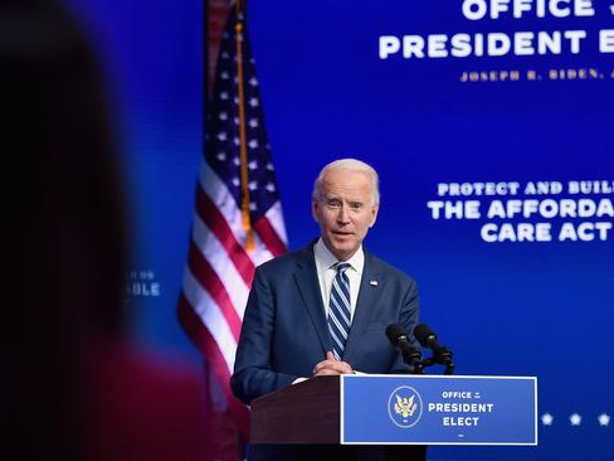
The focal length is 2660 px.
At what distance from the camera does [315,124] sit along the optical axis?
1405cm

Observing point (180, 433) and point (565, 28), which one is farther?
point (565, 28)

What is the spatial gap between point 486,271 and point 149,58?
2.28 meters

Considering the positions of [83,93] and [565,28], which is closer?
[83,93]

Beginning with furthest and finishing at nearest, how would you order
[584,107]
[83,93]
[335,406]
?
[584,107]
[335,406]
[83,93]

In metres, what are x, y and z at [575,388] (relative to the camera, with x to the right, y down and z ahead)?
(1.36, 0.80, 13.43)

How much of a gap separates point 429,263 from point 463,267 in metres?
0.19

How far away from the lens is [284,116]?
46.5 ft

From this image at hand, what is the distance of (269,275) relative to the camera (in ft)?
27.7

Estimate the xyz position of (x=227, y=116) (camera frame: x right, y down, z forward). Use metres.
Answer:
(-0.42, -0.60, 14.11)

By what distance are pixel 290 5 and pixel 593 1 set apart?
5.55 ft

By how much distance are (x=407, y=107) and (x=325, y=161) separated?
0.52 metres

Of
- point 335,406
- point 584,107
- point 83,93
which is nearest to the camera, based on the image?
point 83,93

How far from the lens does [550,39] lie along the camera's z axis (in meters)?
13.6

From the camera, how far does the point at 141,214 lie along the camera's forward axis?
1.36 meters

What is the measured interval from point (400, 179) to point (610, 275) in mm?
1210

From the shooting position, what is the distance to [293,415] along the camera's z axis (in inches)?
284

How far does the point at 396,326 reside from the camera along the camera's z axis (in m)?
7.64

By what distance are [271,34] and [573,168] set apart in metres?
1.87

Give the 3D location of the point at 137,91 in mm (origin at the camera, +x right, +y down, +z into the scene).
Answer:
(-917, -754, 14397)

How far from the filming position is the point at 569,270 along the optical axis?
1350cm

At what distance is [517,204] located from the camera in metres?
13.5

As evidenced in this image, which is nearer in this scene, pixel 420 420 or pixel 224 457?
pixel 420 420
